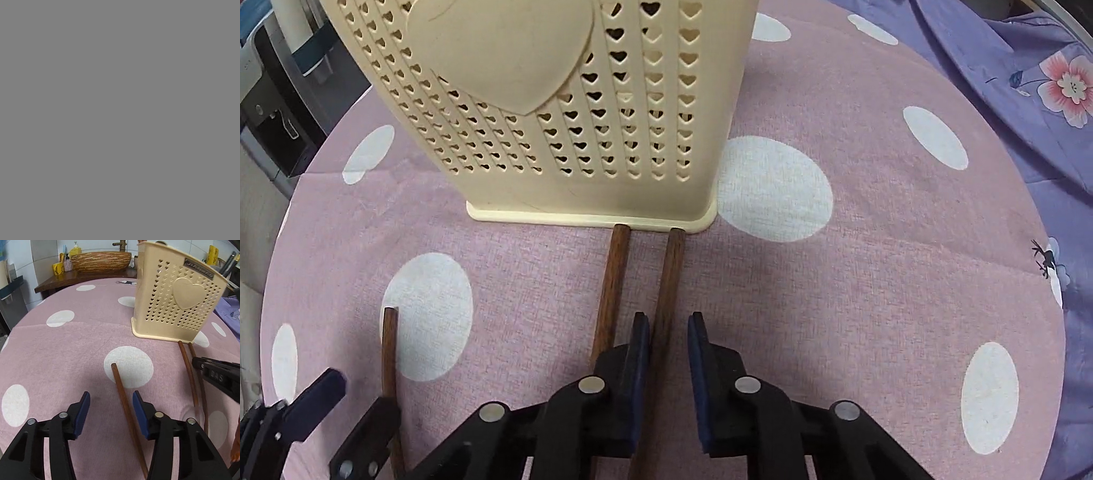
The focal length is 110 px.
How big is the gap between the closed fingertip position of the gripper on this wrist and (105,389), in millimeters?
12

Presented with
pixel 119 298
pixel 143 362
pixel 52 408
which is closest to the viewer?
pixel 52 408

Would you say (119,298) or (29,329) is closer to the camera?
(29,329)

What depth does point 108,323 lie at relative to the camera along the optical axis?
0.211 m

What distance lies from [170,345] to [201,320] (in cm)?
7.7

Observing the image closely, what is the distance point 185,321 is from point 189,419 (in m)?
0.154

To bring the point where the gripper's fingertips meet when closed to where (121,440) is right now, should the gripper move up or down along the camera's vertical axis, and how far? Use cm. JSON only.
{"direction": "down", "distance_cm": 4.9}

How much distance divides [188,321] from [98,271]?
1.907 ft

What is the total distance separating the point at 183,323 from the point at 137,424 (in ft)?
0.555

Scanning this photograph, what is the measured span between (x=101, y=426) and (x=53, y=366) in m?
0.110

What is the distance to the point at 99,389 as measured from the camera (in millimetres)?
136

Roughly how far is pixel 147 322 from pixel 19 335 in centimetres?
28.3

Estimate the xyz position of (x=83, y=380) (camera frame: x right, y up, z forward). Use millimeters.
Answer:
(-47, -26, 141)

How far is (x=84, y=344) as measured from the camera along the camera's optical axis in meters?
0.176

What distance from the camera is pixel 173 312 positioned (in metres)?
0.149

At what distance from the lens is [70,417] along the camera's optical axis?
0.230ft

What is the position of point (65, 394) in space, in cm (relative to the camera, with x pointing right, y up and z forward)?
(-6.8, -4.3, 12.7)

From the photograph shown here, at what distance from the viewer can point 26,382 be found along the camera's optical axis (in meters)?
0.127

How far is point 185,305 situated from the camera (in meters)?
0.132

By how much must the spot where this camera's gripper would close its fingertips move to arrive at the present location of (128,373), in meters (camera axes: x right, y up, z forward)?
(0.020, 0.022, 0.023)

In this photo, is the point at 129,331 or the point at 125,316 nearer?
the point at 129,331

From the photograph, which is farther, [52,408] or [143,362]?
[143,362]

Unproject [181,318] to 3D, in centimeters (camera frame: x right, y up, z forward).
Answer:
(10.1, 6.8, 15.7)

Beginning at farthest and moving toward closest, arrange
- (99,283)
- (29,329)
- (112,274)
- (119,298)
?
(112,274), (99,283), (119,298), (29,329)

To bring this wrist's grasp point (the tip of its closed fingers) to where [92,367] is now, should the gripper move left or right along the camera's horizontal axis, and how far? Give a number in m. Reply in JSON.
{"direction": "left", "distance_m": 0.028}

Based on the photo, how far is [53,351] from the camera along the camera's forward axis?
165 millimetres

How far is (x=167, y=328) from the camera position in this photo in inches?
6.95
